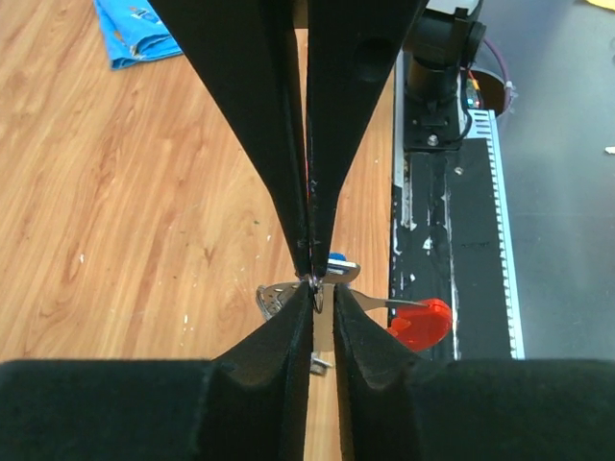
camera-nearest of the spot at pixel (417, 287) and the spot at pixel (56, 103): The spot at pixel (417, 287)
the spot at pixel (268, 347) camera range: 3 inches
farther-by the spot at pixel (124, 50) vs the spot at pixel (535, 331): 9 inches
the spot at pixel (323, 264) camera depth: 5 inches
